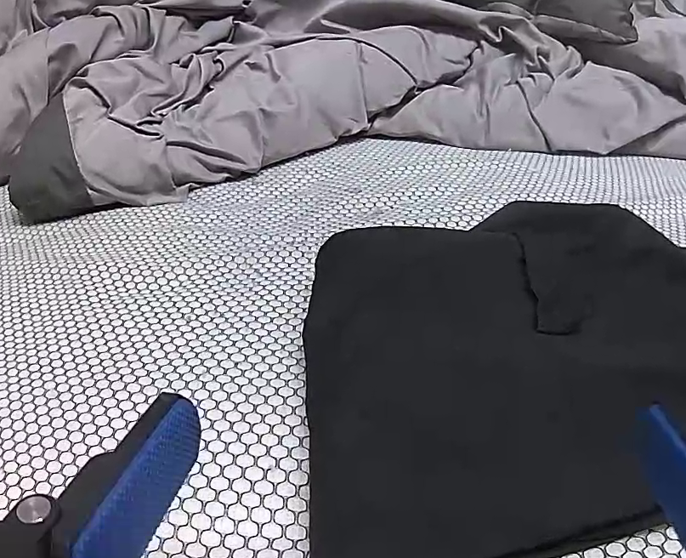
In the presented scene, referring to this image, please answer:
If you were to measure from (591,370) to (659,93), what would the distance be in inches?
26.88

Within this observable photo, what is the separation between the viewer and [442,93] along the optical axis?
2.711ft

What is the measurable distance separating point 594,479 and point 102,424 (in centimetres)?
35.1

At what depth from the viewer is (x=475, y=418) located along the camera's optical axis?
0.346 metres

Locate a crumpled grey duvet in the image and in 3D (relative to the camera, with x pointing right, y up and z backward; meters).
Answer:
(347, 88), at (0.002, 0.306, -0.808)

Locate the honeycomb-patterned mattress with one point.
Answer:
[49,326]

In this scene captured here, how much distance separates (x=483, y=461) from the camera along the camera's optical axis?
1.033 ft

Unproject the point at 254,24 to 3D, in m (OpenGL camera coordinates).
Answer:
(-0.184, 0.487, -0.925)

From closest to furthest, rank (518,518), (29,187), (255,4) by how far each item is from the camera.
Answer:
(518,518)
(29,187)
(255,4)

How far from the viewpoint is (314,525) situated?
0.278m

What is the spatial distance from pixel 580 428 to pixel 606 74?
735 mm

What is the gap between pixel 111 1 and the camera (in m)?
0.855

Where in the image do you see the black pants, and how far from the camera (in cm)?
(542, 385), 36.7 cm

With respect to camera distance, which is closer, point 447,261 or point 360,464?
point 360,464

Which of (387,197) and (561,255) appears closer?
(561,255)

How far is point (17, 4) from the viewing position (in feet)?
2.625

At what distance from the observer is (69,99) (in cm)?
74.2

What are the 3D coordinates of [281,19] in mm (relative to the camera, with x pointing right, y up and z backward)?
(-129, 488, -911)

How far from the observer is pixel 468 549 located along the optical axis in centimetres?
25.9

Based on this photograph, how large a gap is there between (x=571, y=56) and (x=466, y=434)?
0.777m
